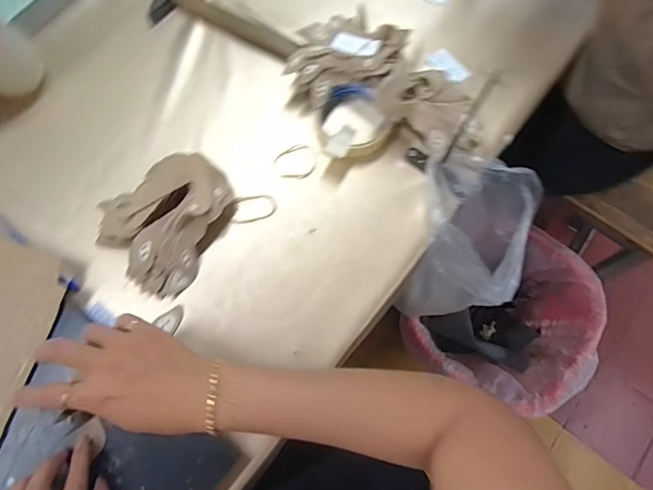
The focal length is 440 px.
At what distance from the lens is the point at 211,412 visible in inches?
13.01

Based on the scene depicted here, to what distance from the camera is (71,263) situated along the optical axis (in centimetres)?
45.9

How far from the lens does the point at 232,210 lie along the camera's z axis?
1.604 ft

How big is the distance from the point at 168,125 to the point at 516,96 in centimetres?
41.6

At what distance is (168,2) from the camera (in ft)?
1.797

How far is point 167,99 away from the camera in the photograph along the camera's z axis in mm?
527

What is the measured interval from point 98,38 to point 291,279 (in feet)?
1.273

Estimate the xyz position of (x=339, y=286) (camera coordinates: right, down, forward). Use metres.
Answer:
(0.014, 0.045, 0.476)

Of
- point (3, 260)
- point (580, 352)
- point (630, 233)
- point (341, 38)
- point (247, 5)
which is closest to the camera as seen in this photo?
point (3, 260)

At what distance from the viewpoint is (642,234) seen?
0.728 m

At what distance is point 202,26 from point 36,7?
0.193m

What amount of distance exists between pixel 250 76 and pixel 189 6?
12.1 centimetres

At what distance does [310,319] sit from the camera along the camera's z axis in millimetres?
461

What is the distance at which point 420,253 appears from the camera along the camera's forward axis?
0.488 meters

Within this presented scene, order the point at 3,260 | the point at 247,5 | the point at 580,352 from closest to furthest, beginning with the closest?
the point at 3,260 → the point at 247,5 → the point at 580,352

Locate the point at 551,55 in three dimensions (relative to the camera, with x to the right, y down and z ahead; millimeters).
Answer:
(280, -236, 555)

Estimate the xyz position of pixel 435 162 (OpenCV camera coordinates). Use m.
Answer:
(0.118, -0.090, 0.482)

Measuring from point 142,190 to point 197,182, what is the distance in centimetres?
5.7

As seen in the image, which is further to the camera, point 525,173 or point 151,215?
point 525,173

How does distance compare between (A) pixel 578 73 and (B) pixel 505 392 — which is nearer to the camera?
(A) pixel 578 73

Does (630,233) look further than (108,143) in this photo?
Yes

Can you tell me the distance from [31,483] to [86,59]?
0.459 m

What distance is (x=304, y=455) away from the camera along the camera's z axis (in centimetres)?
46.2
